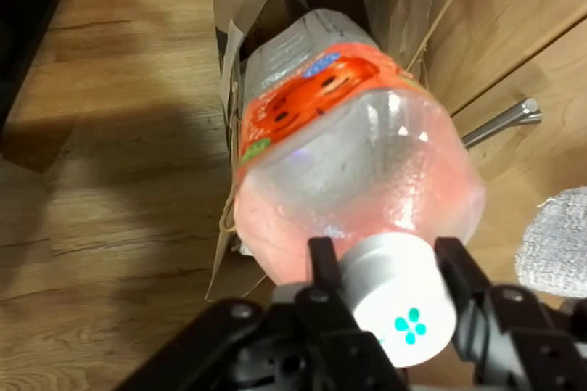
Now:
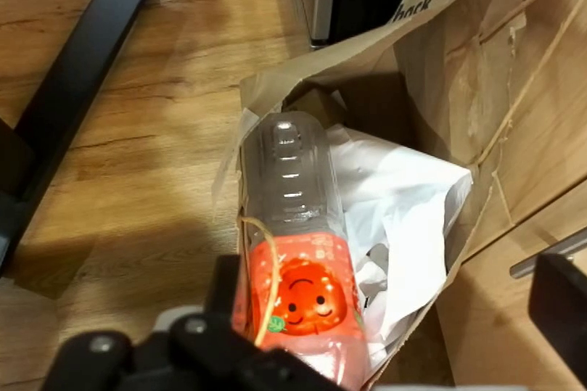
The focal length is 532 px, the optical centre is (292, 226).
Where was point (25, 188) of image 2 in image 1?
[8, 68]
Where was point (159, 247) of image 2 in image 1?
[136, 129]
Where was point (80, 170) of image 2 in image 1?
[57, 51]
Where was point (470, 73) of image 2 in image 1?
out of view
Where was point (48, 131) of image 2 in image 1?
[26, 12]
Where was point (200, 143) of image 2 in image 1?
[173, 31]
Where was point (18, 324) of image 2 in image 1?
[9, 194]
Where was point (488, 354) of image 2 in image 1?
hidden
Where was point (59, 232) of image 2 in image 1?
[42, 111]
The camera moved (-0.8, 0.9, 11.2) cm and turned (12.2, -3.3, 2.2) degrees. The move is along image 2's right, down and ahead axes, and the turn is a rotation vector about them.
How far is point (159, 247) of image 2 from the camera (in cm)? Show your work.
Match in image 1: (136, 129)
Lens distortion: small
Without the rotation = (136, 129) rotated by (-12.2, 3.3, -2.2) degrees = (170, 249)
Parallax in x = 170 − 159 = 11 px
Pixels from centre = 170 − 292 = -122 px
Depth = (focal length × move right − pixels from centre × move ahead) / parallax = (532 × (-0.8) − (-122) × 11.2) / 11 = (-425.6 − (-1366.4)) / 11 = 940.8 / 11 = 85.5 cm
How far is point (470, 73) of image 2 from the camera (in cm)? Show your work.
Match in image 1: out of view, so can't triangulate
Depth by eye ≈ 39.6 cm
